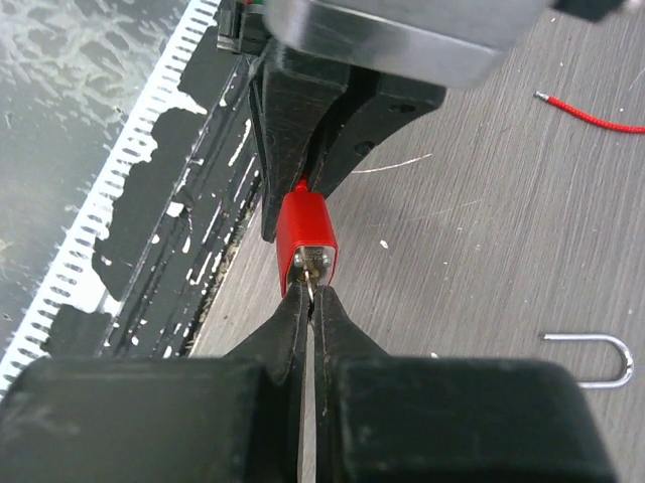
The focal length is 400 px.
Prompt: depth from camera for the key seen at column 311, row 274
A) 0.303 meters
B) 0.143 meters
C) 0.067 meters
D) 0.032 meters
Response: B)

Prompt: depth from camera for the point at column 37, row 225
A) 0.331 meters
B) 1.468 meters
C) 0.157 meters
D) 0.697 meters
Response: A)

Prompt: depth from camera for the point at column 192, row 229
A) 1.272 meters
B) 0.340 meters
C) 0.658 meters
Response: B)

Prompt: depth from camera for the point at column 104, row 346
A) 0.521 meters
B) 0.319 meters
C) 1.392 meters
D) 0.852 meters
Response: B)

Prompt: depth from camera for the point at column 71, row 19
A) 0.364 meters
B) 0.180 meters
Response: A)

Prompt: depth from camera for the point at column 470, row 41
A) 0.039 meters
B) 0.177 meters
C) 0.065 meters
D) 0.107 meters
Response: C)

